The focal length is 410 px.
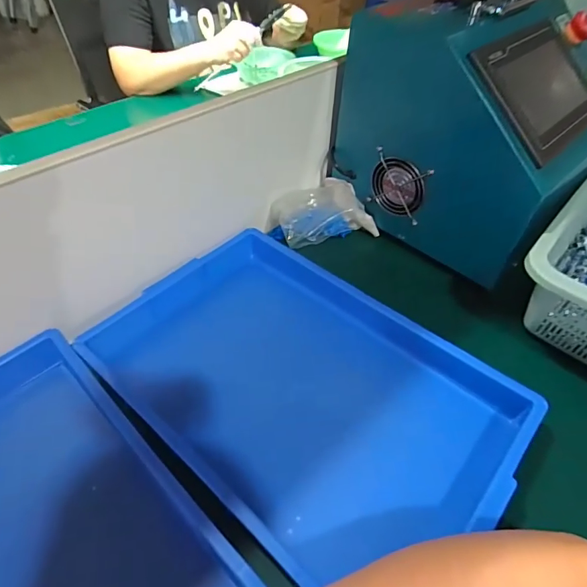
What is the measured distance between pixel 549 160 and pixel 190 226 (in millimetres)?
450

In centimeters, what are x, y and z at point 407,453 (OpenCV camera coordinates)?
(12.6, 17.9, 46.3)

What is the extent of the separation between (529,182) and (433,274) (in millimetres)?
183

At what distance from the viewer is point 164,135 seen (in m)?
0.51

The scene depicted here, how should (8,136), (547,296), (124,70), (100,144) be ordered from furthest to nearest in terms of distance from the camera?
(124,70)
(8,136)
(547,296)
(100,144)

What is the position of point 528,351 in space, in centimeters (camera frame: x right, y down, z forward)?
(28.9, 7.2, 52.5)

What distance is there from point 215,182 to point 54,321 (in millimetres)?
281

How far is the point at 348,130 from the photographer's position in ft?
2.01

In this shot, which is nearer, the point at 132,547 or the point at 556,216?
the point at 132,547

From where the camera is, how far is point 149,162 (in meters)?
0.52

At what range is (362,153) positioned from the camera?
622mm

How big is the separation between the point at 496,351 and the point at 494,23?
0.39 metres

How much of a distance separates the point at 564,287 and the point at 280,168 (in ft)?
1.30

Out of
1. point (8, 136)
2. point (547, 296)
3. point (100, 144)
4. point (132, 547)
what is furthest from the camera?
point (8, 136)

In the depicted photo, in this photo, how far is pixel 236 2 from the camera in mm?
1111

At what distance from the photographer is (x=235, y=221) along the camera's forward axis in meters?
0.63

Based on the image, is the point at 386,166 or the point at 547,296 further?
the point at 386,166

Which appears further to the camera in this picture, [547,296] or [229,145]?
[229,145]

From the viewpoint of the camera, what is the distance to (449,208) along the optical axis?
57.5 centimetres

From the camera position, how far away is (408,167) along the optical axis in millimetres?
573

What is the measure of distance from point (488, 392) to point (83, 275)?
47.6cm

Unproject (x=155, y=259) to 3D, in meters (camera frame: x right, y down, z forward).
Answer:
(-0.193, -0.047, 0.569)

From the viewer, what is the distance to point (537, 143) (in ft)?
1.54
